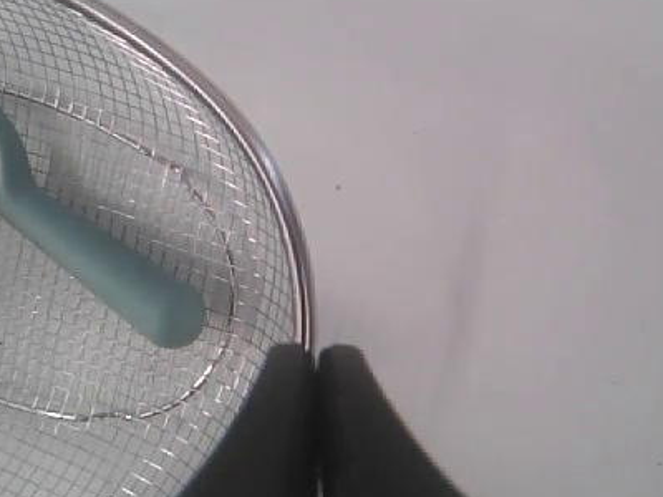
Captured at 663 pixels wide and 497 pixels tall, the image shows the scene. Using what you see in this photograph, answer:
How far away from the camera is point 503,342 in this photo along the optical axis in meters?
0.285

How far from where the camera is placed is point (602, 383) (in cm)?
27.8

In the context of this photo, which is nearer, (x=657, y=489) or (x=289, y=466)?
(x=289, y=466)

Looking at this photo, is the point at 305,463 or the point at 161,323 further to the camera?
the point at 161,323

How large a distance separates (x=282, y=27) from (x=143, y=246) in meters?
0.098

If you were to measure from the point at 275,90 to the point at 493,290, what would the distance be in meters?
0.106

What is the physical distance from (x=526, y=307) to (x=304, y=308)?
85mm

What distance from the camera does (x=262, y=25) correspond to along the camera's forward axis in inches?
11.75

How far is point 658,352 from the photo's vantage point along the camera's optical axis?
0.273m

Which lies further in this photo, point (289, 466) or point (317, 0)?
point (317, 0)

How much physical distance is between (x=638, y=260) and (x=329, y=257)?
0.343 ft

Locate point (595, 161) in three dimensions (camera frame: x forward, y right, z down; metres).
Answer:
(0.274, 0.088, -0.029)

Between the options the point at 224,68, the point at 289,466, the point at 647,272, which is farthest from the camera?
the point at 224,68

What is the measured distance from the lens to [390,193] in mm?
291

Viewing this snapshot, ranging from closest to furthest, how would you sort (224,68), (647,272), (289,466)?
(289,466) < (647,272) < (224,68)

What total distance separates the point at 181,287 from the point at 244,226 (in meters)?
0.033

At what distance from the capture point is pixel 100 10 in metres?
0.239

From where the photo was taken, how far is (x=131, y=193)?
1.028ft

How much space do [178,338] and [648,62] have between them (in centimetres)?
18.3

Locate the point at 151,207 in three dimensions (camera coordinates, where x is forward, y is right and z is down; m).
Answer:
(0.312, -0.069, -0.016)

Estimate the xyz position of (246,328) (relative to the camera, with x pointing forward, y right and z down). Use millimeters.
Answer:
(305, -32, 30)

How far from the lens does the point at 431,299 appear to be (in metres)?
0.290

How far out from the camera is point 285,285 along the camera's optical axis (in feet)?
0.991
